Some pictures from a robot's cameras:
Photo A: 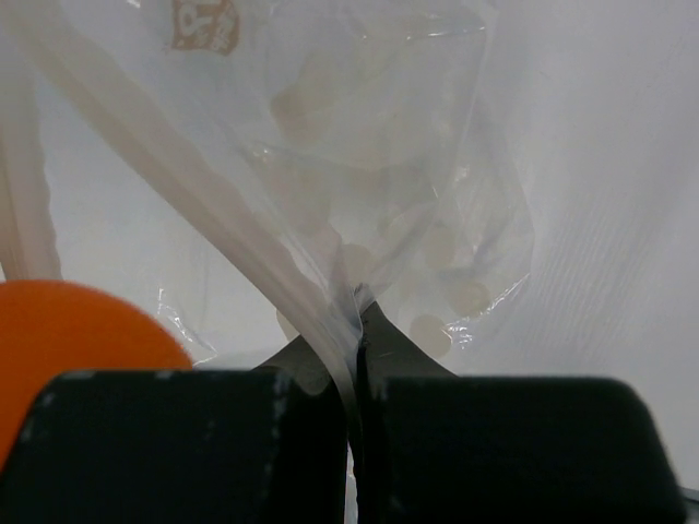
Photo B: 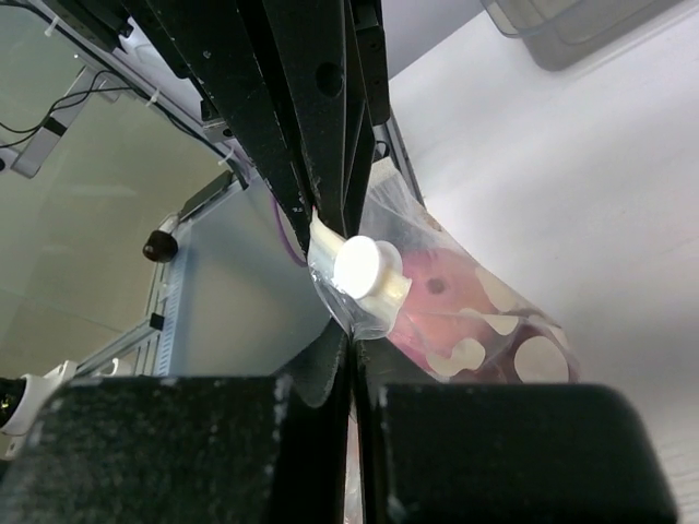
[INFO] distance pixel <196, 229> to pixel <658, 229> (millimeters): 648
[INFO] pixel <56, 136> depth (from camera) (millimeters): 560
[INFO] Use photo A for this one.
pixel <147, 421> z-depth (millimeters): 31
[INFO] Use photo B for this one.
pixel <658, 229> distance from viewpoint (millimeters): 334
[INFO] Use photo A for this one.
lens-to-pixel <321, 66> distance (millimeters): 312
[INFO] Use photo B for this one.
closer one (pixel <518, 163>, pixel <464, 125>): pixel <518, 163>
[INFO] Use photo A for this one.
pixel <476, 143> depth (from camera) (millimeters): 320
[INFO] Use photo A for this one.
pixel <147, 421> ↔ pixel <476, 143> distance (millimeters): 325
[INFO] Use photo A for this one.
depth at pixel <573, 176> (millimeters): 302
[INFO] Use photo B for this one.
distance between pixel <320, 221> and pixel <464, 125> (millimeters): 407
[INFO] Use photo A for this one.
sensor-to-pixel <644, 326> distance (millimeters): 331
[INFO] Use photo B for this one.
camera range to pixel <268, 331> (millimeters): 563
